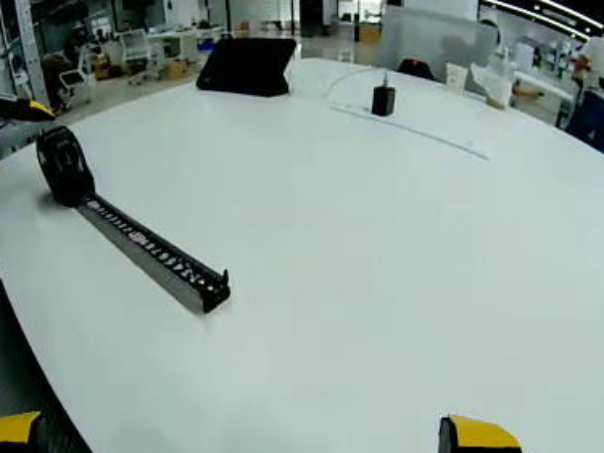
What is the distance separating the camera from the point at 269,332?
0.702 feet

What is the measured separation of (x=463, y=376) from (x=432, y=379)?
24mm

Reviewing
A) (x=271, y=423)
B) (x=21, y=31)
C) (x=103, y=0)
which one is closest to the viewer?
(x=271, y=423)

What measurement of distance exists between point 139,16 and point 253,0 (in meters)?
1.99

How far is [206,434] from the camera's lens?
0.15 m

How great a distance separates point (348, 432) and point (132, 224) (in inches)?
9.79

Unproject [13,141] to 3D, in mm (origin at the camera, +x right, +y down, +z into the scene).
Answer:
(-949, -318, 819)

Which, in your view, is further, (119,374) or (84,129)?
(84,129)

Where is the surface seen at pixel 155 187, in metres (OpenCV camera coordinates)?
(-0.161, -0.045, 0.352)

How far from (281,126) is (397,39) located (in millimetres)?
950

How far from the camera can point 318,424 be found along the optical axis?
6.49 inches

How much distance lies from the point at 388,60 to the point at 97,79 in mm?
4152

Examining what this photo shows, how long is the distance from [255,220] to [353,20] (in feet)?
19.95

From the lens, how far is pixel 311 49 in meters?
4.74

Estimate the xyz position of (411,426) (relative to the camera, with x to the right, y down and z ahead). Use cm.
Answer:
(6.8, 11.1, 16.5)

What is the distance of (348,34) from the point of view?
5198 millimetres

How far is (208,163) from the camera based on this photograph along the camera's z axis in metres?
0.40

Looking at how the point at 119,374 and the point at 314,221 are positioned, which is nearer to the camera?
the point at 119,374

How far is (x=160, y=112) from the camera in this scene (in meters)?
0.58

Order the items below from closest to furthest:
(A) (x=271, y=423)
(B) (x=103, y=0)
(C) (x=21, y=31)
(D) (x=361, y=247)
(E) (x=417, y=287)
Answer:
1. (A) (x=271, y=423)
2. (E) (x=417, y=287)
3. (D) (x=361, y=247)
4. (C) (x=21, y=31)
5. (B) (x=103, y=0)

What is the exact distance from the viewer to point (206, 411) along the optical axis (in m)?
0.17

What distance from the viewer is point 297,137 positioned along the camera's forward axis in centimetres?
47.3
